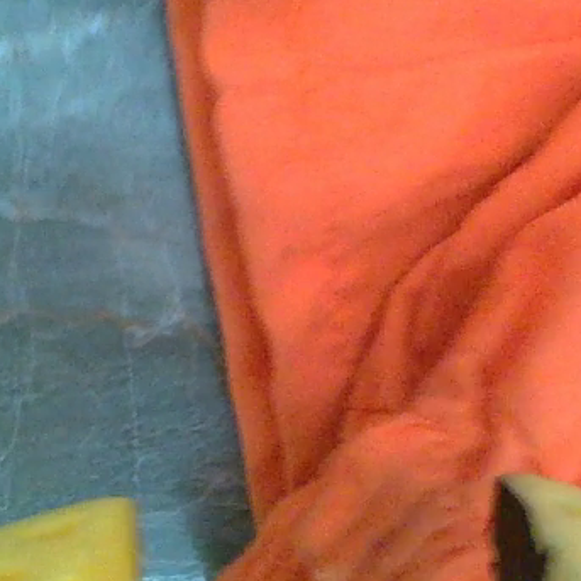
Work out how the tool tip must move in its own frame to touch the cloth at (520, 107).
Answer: right by 3.9 cm, up by 4.4 cm, forward by 5.6 cm
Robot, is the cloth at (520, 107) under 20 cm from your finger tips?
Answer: yes
